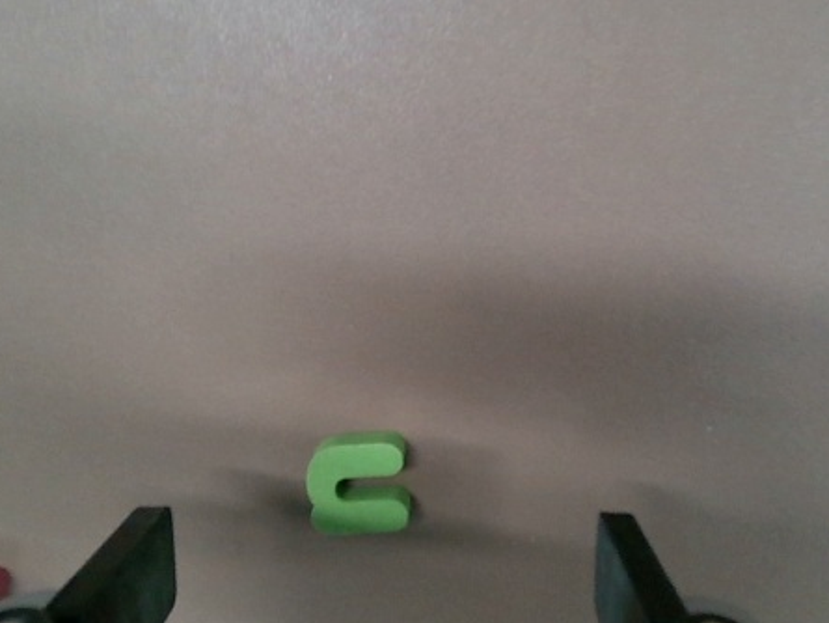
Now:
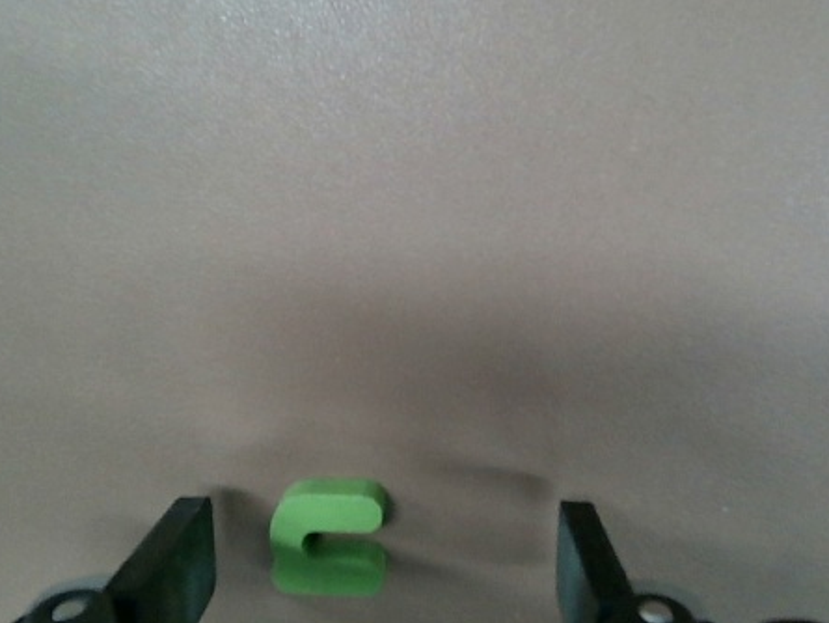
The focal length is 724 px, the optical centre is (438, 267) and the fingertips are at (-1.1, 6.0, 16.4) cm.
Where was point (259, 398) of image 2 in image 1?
[287, 366]
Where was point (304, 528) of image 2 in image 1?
[335, 476]
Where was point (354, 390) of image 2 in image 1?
[370, 353]
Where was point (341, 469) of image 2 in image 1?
[365, 423]
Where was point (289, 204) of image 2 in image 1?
[295, 194]
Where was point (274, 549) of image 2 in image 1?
[311, 494]
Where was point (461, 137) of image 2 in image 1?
[438, 119]
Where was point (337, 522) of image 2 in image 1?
[364, 469]
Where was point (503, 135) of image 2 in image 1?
[476, 115]
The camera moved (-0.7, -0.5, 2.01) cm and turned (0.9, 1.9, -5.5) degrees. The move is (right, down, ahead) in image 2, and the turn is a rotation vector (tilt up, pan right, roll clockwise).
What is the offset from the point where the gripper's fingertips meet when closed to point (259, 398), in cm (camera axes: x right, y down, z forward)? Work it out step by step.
In image 1: (287, 366)
Lens distortion: small
Corrected for the turn = (287, 366) rotated by (-0.9, -1.9, 5.5) degrees = (252, 362)
Parallax in y = 362 - 398 = -36 px
Pixels from centre = 362 - 267 = 95 px
Depth = (focal length * move down - pixels from centre * move ahead) / parallax = (724 * (-0.5) - 95 * 2.01) / (-36) = (-362 - 190.95) / (-36) = -552.95 / (-36) = 15.4 cm
Right of the camera = (x - centre x) * depth / focal length = (259 - 438) * 15.4 / 724 = -3.8 cm
Down from the camera = (y - centre y) * depth / focal length = (398 - 267) * 15.4 / 724 = 2.8 cm
From the fingertips = (right, down, depth) - fingertips = (-3.8, 2.8, 15.4) - (-1.1, 6.0, 16.4) = (-2.7, -3.2, -1.0) cm
Would the fingertips close on that exact spot? no
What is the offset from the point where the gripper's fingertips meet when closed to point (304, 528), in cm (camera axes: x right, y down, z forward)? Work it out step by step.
In image 1: (335, 476)
Lens distortion: small
Corrected for the turn = (335, 476) rotated by (-0.9, -1.9, 5.5) degrees = (290, 477)
Parallax in y = 477 - 528 = -51 px
Pixels from centre = 477 - 267 = 210 px
Depth = (focal length * move down - pixels from centre * move ahead) / parallax = (724 * (-0.5) - 210 * 2.01) / (-51) = (-362 - 422.1) / (-51) = -784.1 / (-51) = 15.4 cm
Right of the camera = (x - centre x) * depth / focal length = (304 - 438) * 15.4 / 724 = -2.9 cm
Down from the camera = (y - centre y) * depth / focal length = (528 - 267) * 15.4 / 724 = 5.6 cm
From the fingertips = (right, down, depth) - fingertips = (-2.9, 5.6, 15.4) - (-1.1, 6.0, 16.4) = (-1.8, -0.4, -1.0) cm
Would the fingertips close on that exact spot? yes
